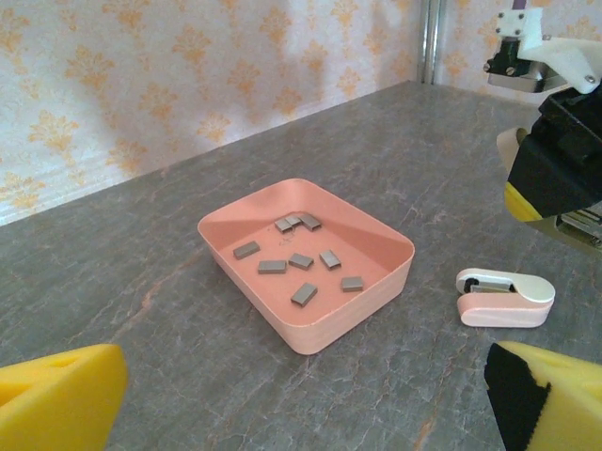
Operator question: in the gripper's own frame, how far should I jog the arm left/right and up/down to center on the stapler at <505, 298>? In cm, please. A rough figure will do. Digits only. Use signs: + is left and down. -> -15, 9
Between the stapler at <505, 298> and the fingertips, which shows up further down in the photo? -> the fingertips
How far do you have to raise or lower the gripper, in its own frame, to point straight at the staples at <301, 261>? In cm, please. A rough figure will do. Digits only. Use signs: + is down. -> 11
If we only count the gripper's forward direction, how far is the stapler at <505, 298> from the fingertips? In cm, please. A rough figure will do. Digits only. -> 16
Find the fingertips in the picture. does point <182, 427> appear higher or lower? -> lower
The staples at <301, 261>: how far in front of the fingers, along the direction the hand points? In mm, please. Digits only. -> 237
